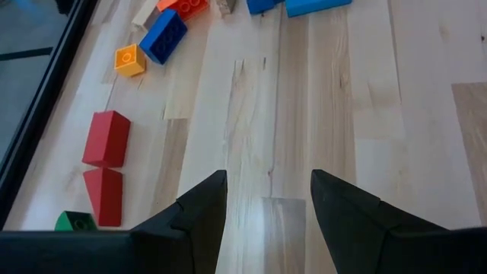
Tearing strips off a print of this image starting at its top, which of the green studded brick at (73, 221) or the small yellow block at (129, 54) is torn away first?
Answer:
The small yellow block
If the goal is to get the small yellow block at (129, 54) farther from the photo's vertical midline, should I tap its right or left side?
Answer:
Right
Scanning the photo from top to bottom, do you reach the red block at (105, 148) before the green studded brick at (73, 221)?
Answer:
Yes
